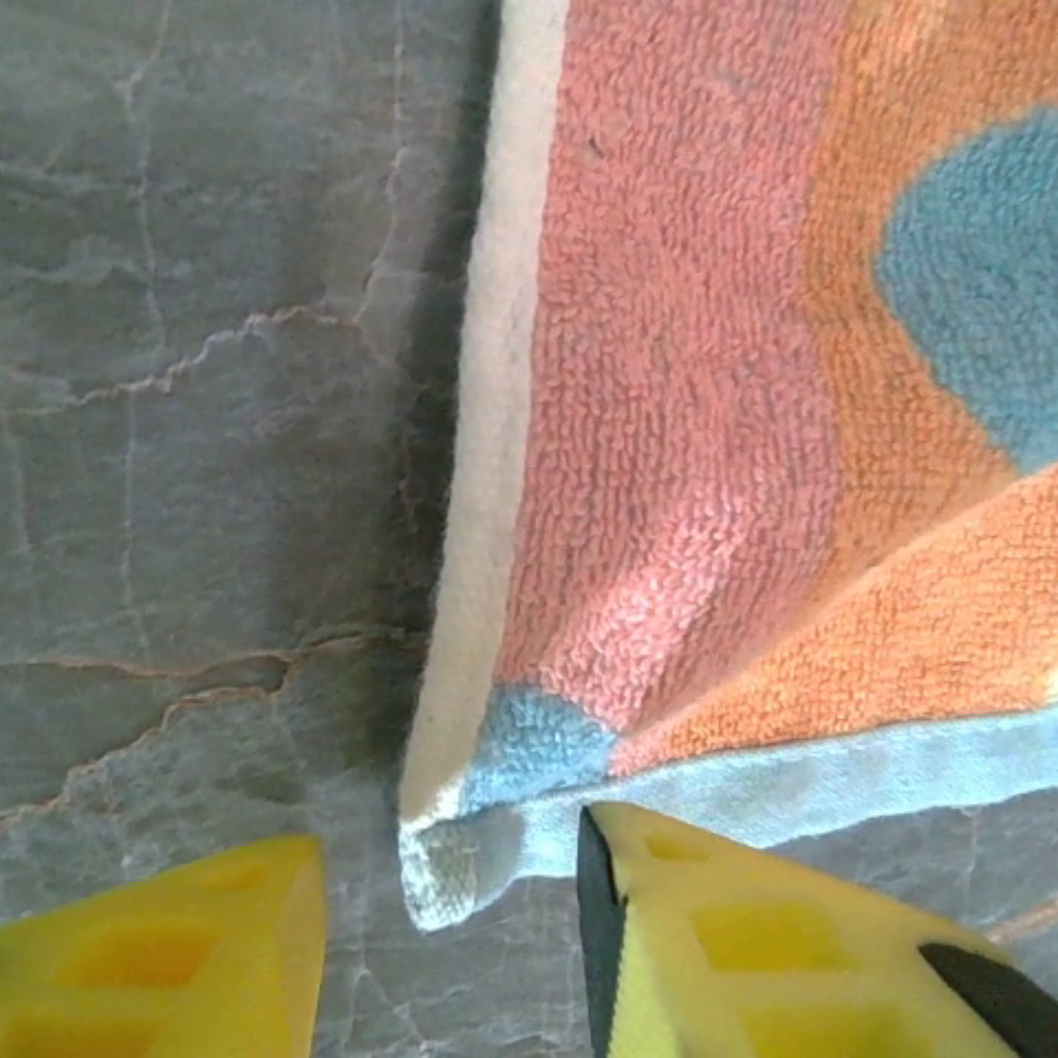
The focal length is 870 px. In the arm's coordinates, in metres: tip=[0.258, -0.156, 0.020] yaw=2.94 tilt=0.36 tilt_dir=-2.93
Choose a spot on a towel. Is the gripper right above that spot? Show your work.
Towel: at (799, 538)
Where the gripper would land: (441, 836)
Error right in the picture ~ 0.039 m
Error up in the picture ~ 0.032 m
Picture right, in the arm's axes = (cos(yaw), sin(yaw)) = (cos(2.94), sin(2.94)) = (-0.980, 0.200)
Picture up, in the arm's axes = (-sin(yaw), cos(yaw)) = (-0.200, -0.980)
Move = error right * picture right + error up * picture up = 0.039 * (-0.980, 0.200) + 0.032 * (-0.200, -0.980) = (-0.045, -0.024) m
Goal = tip + move = (0.258, -0.156) + (-0.045, -0.024) = (0.213, -0.180) m
Distance to move = sqrt((-0.045)**2 + (-0.024)**2) = 0.051 m
Lined up (within 0.02 m)? 0.051 >= 0.02, so no
